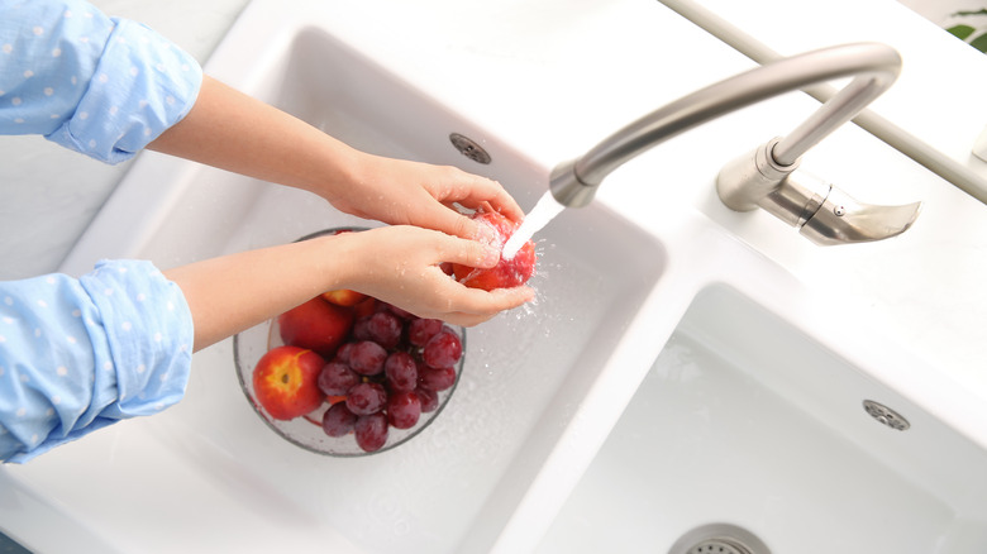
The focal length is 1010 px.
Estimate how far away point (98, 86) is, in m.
0.738
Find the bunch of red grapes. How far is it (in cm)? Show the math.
Pixel: (387, 375)
Opposite edges: (325, 433), (444, 324)
Span in pixels = √((444 - 325)² + (433 - 324)²) = 161 px
Physical span ≈ 14.8 cm
Distance = focal length · physical span / span in pixels = 1010 · 14.8 / 161 = 92.8 cm
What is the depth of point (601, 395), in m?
0.885
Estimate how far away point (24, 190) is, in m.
0.913
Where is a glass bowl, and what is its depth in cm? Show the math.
Pixel: (311, 420)
Opposite edges: (235, 362), (433, 420)
Span in pixels = √((433 - 235)² + (420 - 362)²) = 206 px
Physical span ≈ 19.3 cm
Distance = focal length · physical span / span in pixels = 1010 · 19.3 / 206 = 94.6 cm
